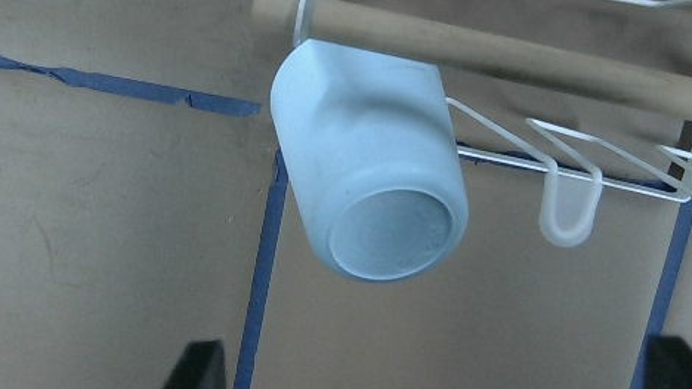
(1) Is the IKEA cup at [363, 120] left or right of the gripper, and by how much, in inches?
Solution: left: 0.7 inches
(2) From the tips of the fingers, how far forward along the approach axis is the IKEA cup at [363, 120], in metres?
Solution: 0.086 metres
